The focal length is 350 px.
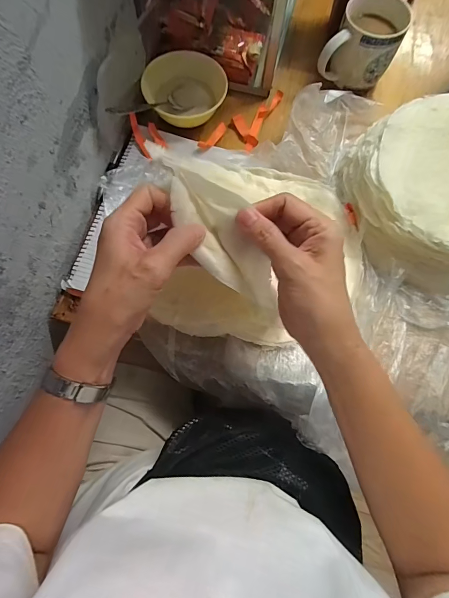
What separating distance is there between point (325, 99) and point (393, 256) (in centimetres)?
23.7

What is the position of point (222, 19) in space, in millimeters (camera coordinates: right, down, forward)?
(-3, -434, 528)

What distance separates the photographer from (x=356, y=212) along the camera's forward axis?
1.455 ft

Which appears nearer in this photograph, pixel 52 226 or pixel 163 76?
pixel 52 226

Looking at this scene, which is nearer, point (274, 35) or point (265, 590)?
point (265, 590)

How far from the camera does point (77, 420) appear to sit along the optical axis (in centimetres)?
30.1

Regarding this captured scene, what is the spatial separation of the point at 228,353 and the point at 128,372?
139mm

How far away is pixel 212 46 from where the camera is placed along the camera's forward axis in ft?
1.609

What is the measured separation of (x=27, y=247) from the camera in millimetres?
343

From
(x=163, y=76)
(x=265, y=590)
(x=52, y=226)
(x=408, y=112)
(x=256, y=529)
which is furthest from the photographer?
(x=163, y=76)

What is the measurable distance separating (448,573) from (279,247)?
310 millimetres

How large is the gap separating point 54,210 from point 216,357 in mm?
244

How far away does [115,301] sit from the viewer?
0.259m

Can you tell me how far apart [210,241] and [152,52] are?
35.2 cm

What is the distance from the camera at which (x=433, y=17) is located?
57.6 cm

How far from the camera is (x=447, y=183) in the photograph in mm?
404

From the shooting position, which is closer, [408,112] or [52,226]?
[52,226]

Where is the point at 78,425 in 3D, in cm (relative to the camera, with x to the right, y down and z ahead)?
(-12.7, 11.1, 30.4)

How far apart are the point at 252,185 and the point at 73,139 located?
21.7cm

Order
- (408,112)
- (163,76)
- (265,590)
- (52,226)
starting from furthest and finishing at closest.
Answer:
(163,76), (408,112), (52,226), (265,590)

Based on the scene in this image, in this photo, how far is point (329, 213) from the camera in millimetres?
449

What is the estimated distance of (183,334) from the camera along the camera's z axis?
0.404 m

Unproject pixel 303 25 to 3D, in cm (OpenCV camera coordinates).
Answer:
(13.2, -45.8, 57.2)
